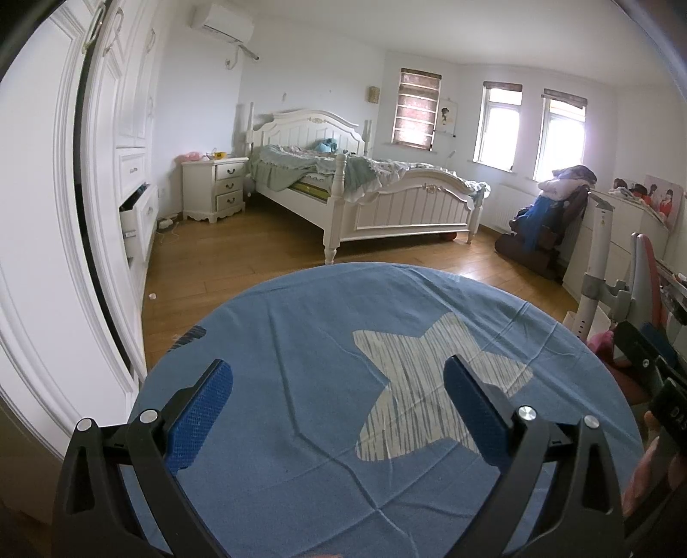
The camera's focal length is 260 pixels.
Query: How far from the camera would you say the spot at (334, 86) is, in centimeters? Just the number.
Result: 298.5
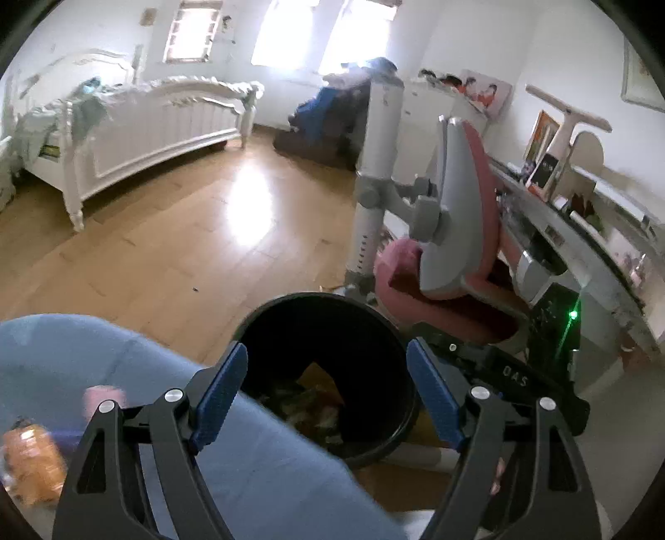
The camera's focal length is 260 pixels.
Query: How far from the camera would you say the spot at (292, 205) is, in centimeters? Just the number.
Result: 161.3
